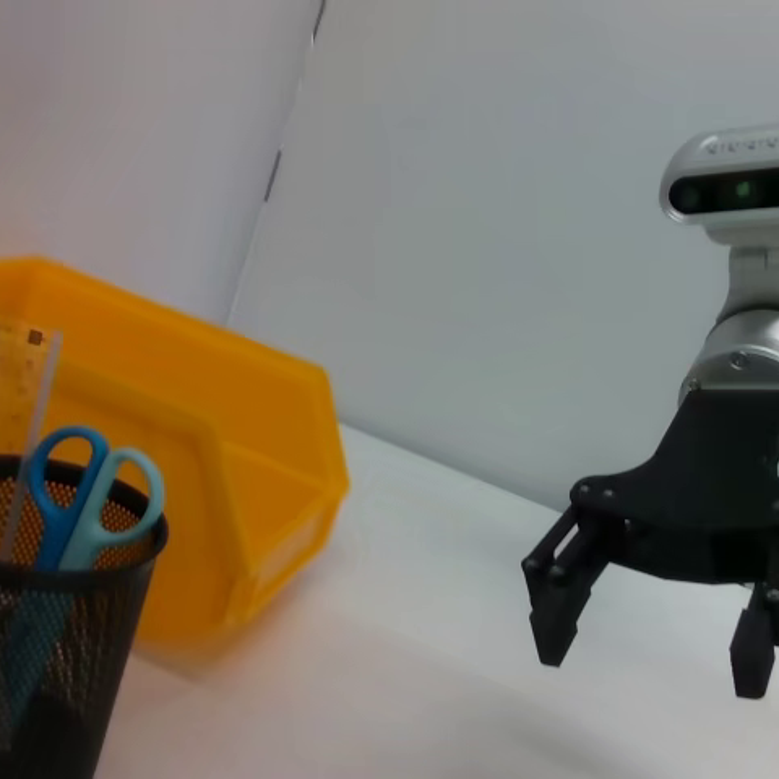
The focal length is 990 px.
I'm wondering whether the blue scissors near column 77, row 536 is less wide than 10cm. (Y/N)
Y
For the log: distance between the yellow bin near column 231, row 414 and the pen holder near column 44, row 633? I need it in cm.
approx 24.6cm
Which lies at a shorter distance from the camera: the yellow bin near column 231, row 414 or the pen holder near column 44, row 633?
The pen holder is nearer the lens.
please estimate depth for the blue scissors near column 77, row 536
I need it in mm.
The blue scissors near column 77, row 536 sits about 351mm away.
